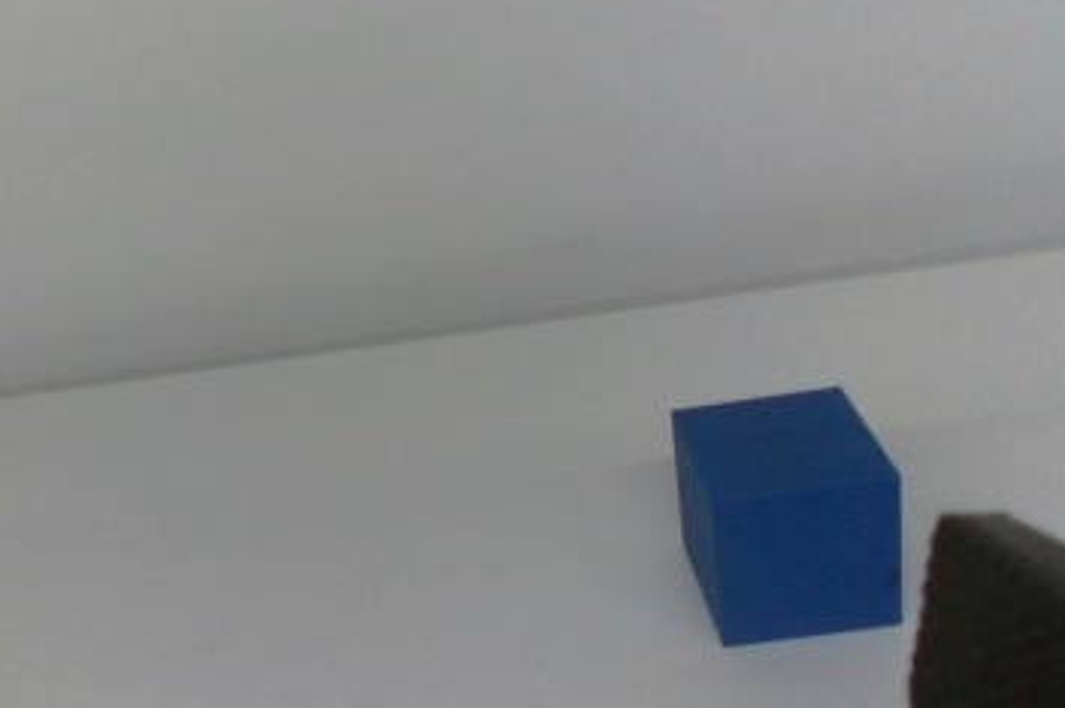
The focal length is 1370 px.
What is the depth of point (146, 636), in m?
0.44
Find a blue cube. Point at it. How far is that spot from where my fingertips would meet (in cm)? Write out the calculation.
Where the fingertips would meet: at (380, 666), depth ≈ 11.9 cm
Blue cube: at (788, 509), depth ≈ 37.0 cm
Ahead = object depth - fingertip depth = 37.0 - 11.9 = 25.1 cm
Right of the fingertips ≈ 11.8 cm
Down from the fingertips ≈ 2.3 cm
Straight-line distance = √(ahead² + right² + down²) = √(25.1² + 11.8² + 2.3²) = 27.8 cm
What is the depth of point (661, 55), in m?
0.59
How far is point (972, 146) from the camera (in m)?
0.61
